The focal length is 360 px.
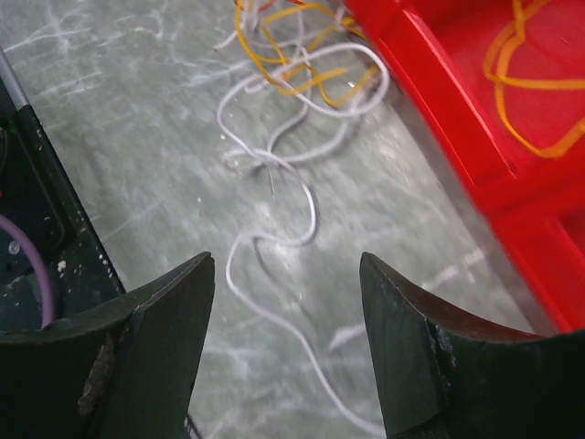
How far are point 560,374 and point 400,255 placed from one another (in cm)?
17.0

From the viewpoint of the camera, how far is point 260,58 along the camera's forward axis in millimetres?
233

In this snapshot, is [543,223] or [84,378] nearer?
[84,378]

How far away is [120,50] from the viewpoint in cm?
26.4

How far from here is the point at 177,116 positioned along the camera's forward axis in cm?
24.9

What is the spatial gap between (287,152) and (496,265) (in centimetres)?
13.7

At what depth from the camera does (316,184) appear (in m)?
0.221

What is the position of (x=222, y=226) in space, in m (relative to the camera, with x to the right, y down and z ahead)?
(-0.050, 0.005, 0.235)

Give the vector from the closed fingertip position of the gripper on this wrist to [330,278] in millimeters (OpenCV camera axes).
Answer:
(24, 18, 66)

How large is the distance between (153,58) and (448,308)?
0.260m

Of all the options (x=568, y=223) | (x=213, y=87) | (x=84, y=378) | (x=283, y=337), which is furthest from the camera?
(x=213, y=87)

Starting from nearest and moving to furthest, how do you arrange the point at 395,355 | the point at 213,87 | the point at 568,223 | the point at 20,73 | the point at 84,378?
1. the point at 84,378
2. the point at 395,355
3. the point at 568,223
4. the point at 213,87
5. the point at 20,73

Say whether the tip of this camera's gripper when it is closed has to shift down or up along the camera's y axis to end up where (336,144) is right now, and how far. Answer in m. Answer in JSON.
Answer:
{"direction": "up", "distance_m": 0.064}

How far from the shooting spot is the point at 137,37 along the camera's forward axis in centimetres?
26.1

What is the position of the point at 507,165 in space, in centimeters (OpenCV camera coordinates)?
(8.8, -2.2, 15.1)

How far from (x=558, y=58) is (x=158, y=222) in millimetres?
258

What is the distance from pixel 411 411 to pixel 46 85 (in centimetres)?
33.5

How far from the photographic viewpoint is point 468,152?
0.544 feet

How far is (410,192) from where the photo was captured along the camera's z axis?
20.8 cm

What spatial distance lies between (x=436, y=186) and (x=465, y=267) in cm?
4.8

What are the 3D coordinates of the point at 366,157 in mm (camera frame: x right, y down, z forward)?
(40, -36, 215)

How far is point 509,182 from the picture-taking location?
15.2 centimetres

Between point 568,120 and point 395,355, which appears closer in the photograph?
point 395,355

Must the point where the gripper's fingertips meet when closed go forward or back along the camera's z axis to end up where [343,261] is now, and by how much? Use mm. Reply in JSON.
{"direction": "forward", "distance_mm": 65}

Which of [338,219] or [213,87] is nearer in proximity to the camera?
[338,219]

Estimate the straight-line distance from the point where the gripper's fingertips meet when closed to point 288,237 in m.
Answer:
0.075

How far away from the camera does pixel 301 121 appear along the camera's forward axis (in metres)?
0.227
